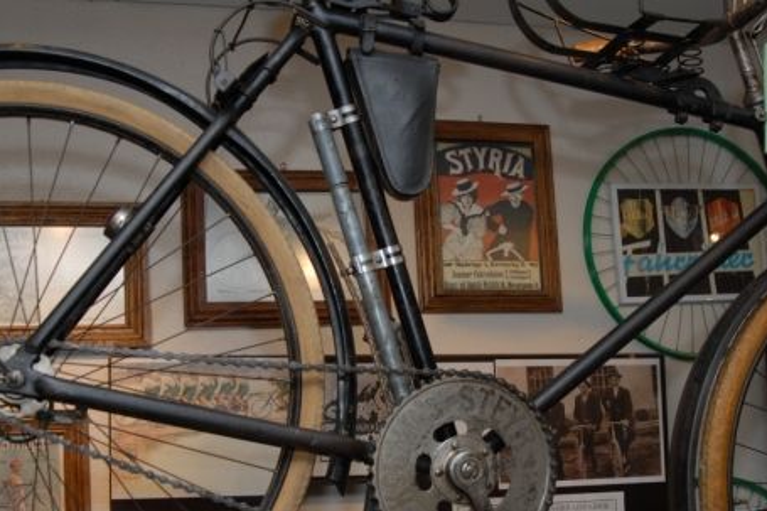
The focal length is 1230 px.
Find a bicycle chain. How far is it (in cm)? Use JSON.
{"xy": [211, 493], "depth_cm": 137.6}
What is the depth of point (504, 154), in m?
1.782
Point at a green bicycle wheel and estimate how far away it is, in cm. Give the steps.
Position in the image: (673, 230)
Endpoints: (651, 348), (690, 129)
Size in the image = sqrt((690 - 651)**2 + (348 - 129)**2) = 222 px
Actual size ~ 33.2 cm
Depth = focal length * actual size / size in the image = 1230 * 33.2 / 222 = 183.9 cm
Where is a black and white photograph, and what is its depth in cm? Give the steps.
Position in the image: (602, 419)
Endpoints: (498, 360), (665, 467)
Size in the image = sqrt((665 - 498)**2 + (467 - 360)**2) = 198 px
Actual size ~ 28.5 cm
Depth = focal length * actual size / size in the image = 1230 * 28.5 / 198 = 177.0 cm
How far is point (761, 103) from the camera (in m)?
1.571
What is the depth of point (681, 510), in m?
1.484
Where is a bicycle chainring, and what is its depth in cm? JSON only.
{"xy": [459, 439], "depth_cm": 140.2}
